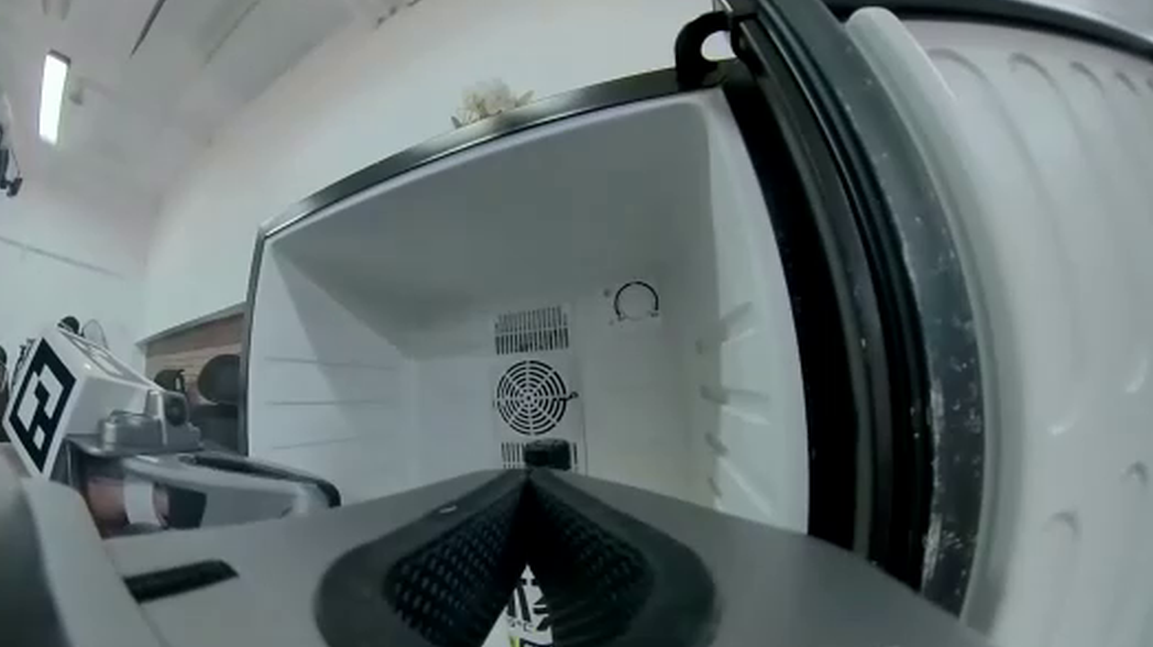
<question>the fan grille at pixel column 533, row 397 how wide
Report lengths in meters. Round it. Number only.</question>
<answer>0.08</answer>
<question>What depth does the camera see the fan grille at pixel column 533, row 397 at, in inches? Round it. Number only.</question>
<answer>14</answer>
